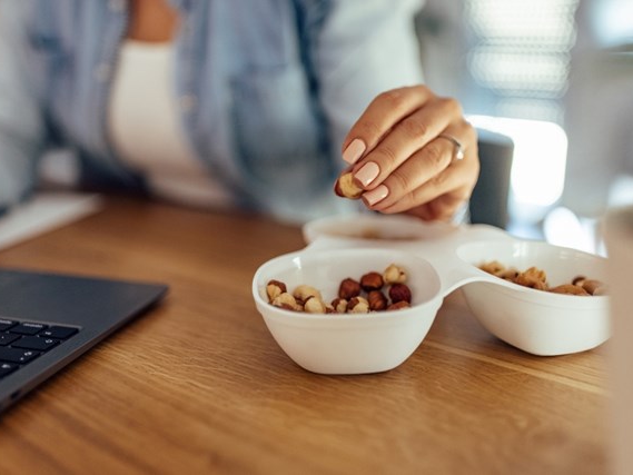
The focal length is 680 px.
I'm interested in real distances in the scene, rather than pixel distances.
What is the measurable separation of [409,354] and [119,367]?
18 centimetres

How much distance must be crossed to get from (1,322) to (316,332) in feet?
0.77

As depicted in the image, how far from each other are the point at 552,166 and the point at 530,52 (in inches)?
16.8

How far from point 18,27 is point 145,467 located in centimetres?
86

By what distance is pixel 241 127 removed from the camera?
3.00 feet

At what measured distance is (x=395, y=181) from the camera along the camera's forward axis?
1.57 feet

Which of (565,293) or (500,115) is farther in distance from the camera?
(500,115)

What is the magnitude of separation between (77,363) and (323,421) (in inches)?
6.7

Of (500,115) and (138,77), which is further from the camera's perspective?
(500,115)

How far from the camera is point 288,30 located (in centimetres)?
84

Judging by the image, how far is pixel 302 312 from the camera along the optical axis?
1.28 feet

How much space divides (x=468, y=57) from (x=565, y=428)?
8.14 ft

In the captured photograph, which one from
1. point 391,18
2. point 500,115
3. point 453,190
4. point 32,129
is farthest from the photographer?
point 500,115

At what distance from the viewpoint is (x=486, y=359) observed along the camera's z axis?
431 millimetres

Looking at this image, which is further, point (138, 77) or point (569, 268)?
point (138, 77)

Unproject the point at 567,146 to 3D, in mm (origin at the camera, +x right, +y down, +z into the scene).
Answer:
(904, -329, 2482)

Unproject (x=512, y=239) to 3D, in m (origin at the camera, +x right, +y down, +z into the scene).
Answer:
(0.14, 0.00, 0.49)

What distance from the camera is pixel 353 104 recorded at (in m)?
0.82

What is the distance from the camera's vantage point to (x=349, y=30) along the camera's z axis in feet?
2.63

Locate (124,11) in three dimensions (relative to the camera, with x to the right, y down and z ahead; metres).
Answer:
(-0.27, -0.31, 0.92)

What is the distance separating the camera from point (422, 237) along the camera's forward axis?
53cm

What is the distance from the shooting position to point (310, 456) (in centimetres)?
33

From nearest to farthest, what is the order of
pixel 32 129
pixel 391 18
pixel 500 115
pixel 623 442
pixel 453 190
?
pixel 623 442, pixel 453 190, pixel 391 18, pixel 32 129, pixel 500 115
